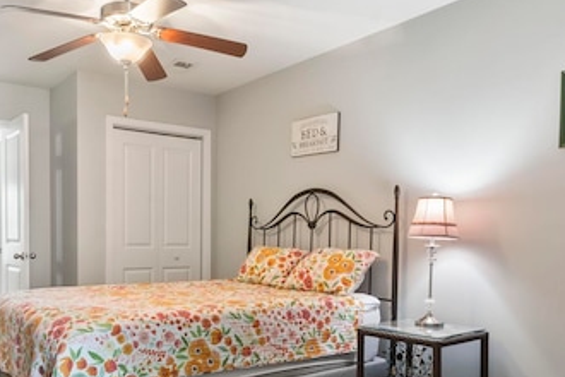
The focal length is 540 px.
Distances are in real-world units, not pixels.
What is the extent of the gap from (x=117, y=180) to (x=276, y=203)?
145 centimetres

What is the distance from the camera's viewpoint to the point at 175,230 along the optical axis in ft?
16.8

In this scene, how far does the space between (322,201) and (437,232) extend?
4.31ft

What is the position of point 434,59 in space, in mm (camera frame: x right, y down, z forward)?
(934, -797, 3562)

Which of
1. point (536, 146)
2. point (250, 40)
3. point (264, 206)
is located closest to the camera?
point (536, 146)

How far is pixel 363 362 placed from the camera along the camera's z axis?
321 centimetres

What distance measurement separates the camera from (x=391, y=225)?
3.74 meters

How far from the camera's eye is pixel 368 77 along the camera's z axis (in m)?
3.97

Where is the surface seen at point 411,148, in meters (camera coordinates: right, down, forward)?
(0.84, -0.25, 3.67)

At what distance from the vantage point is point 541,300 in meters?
2.95

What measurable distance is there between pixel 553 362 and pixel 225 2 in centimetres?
270

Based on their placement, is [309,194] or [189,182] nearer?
[309,194]

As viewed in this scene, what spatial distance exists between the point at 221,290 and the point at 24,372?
146 cm

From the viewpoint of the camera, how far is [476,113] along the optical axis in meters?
3.32

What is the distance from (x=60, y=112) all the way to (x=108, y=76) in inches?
23.8

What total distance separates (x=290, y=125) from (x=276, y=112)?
0.24 metres

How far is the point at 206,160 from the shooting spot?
539 centimetres

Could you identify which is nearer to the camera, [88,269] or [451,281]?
[451,281]

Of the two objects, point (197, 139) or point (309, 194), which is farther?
point (197, 139)

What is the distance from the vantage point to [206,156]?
539 cm

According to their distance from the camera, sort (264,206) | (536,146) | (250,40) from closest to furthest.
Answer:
(536,146)
(250,40)
(264,206)

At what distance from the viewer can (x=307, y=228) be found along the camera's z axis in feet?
14.4

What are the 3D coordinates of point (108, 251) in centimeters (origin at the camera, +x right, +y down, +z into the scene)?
(-155, 56, 461)
